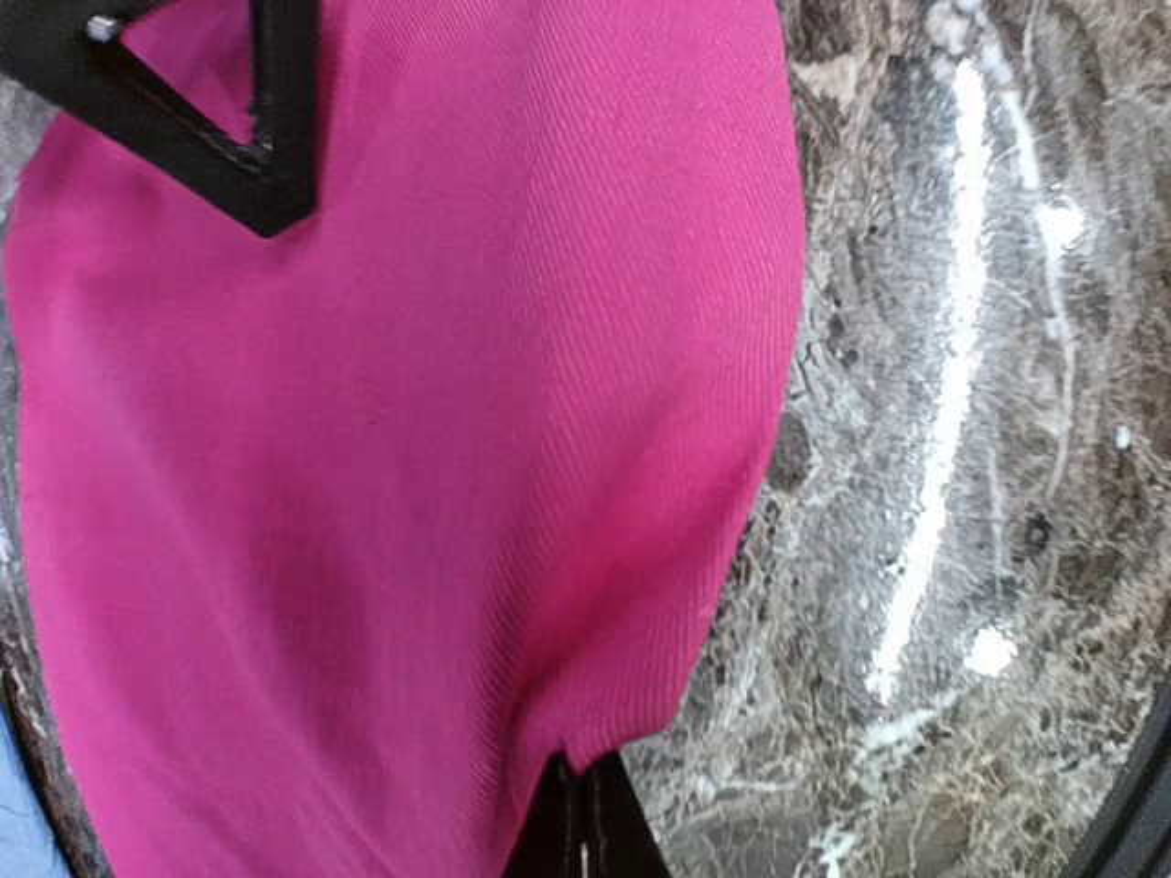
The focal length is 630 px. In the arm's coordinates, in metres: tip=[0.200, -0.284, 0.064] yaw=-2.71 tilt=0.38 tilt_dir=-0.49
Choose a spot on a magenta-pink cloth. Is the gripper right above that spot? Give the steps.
Magenta-pink cloth: pixel (388, 480)
Going straight down, the gripper lands at: (635, 640)
Error right in the picture ≈ -0.045 m
Error up in the picture ≈ 0.043 m
Picture right, in the arm's axes = (cos(yaw), sin(yaw)) = (cos(-2.71), sin(-2.71)) = (-0.908, -0.418)
Picture up, in the arm's axes = (-sin(yaw), cos(yaw)) = (0.418, -0.908)
Move = error right × picture right + error up × picture up = -0.045 × (-0.908, -0.418) + 0.043 × (0.418, -0.908) = (0.059, -0.020) m
Target = tip + move = (0.200, -0.284) + (0.059, -0.020) = (0.259, -0.304) m
Length of the move = √(0.059² + (-0.020)²) = 0.062 m
Lined up (within 0.02 m)? 0.062 ≥ 0.02, so no
